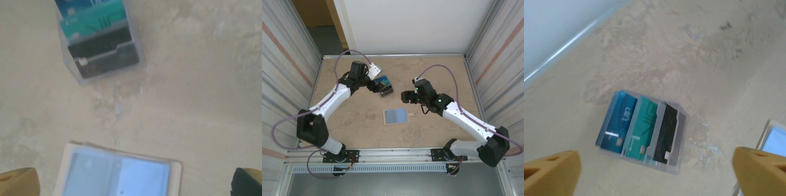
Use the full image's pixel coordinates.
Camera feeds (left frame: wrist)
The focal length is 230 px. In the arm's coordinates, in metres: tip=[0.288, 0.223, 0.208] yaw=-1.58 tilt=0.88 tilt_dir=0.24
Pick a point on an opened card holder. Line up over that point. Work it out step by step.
Opened card holder: pixel (115, 193)
Where the gripper would land: (183, 183)
Offset right in the image ~ -0.082 m
Offset up in the image ~ -0.013 m
Image right, in the arm's axes = (cos(yaw), sin(yaw)) = (cos(-1.58), sin(-1.58)) = (-0.009, -1.000)
Image up, in the arm's axes = (-sin(yaw), cos(yaw)) = (1.000, -0.009)
Move = offset right * image right + offset up * image up = -0.082 * (-0.009, -1.000) + (-0.013) * (1.000, -0.009) = (-0.012, 0.082) m
Target = tip + move = (0.288, 0.223) + (-0.012, 0.082) = (0.276, 0.305) m
Length of the move = sqrt((-0.012)**2 + 0.082**2) = 0.083 m
Already lined up (within 0.02 m)? 0.083 >= 0.02, so no
